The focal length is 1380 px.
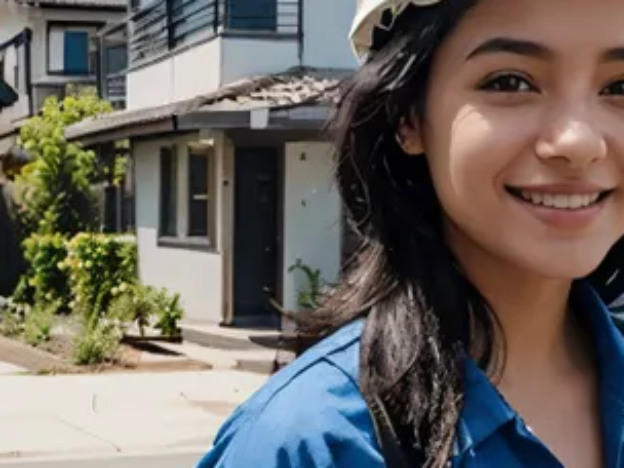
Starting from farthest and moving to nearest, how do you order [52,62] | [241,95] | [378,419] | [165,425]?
[52,62]
[241,95]
[165,425]
[378,419]

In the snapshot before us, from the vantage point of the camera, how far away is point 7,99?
72.2 ft

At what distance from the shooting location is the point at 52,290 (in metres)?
20.3

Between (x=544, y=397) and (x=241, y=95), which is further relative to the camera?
(x=241, y=95)

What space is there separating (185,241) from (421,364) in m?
17.0

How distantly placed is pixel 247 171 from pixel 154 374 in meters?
3.25

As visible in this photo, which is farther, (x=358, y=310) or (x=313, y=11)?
(x=313, y=11)

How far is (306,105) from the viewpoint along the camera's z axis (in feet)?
49.7

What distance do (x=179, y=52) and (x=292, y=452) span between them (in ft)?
56.8

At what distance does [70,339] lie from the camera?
17.1 metres

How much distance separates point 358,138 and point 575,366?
0.46 meters

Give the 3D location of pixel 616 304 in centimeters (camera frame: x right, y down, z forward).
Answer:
(51, 12, 229)

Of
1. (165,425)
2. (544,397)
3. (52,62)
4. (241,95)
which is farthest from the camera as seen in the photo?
(52,62)

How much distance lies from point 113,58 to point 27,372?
597 inches

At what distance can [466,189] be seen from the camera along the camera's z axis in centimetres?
177

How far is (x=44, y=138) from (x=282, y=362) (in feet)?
66.8

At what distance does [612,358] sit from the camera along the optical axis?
6.45 feet

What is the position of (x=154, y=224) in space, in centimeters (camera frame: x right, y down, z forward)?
(-225, -14, 1980)

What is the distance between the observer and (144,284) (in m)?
19.7

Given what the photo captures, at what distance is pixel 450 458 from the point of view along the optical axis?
1591 millimetres

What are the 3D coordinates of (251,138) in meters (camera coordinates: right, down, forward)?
(-0.75, -1.18, 16.97)

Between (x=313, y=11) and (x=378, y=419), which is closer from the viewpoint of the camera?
(x=378, y=419)

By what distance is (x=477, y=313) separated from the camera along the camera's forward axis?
72.2 inches
